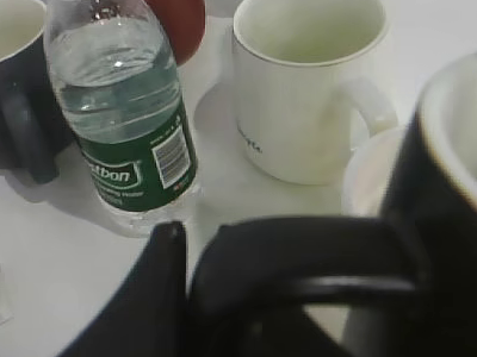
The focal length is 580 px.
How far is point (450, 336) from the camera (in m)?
0.082
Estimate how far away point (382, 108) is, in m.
0.273
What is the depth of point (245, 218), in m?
0.327
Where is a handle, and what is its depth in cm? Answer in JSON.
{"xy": [33, 152], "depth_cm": 32.6}
